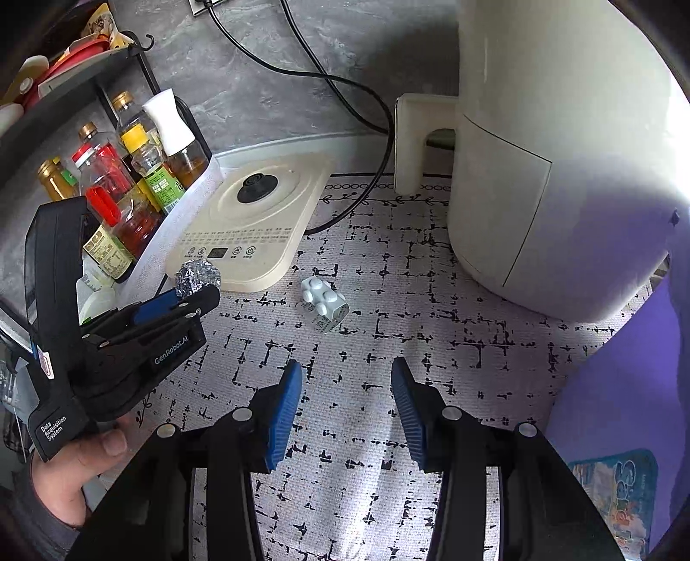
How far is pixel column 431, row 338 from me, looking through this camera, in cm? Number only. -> 19.6
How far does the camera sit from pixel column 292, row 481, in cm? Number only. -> 15.5
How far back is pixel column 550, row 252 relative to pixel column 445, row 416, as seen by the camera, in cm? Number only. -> 5.9
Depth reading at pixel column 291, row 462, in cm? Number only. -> 16.3
